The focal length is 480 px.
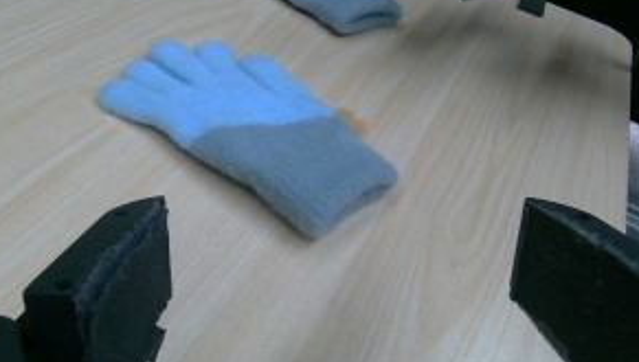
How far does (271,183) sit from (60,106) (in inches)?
4.12

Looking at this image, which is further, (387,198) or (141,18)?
(141,18)

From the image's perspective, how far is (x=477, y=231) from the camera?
207 millimetres

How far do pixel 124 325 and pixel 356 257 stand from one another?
12.0 cm

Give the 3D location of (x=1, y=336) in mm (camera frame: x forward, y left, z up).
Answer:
(59, 41, -20)

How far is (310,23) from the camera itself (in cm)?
30.0

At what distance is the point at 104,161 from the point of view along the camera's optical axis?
0.19 metres

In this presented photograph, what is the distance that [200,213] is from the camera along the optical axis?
0.601 feet

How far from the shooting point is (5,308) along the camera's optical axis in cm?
14.2

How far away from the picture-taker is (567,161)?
25.6 centimetres

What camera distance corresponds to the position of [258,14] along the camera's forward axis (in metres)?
0.29

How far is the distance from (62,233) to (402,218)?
132 mm

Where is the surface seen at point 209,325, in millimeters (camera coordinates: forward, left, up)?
(153, 36, -47)

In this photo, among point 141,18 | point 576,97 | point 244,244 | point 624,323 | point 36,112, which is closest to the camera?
point 624,323

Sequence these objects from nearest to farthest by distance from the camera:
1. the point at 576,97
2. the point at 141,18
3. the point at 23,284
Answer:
the point at 23,284 → the point at 141,18 → the point at 576,97

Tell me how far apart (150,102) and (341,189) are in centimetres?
9.5

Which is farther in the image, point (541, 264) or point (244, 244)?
point (244, 244)

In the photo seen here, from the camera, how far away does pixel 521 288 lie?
97 millimetres

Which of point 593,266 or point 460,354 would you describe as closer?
point 593,266

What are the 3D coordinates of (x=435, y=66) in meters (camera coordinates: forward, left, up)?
(0.295, -0.071, 0.069)

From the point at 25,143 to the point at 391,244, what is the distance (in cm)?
15.4

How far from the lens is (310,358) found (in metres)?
0.15

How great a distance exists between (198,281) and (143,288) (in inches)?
3.34
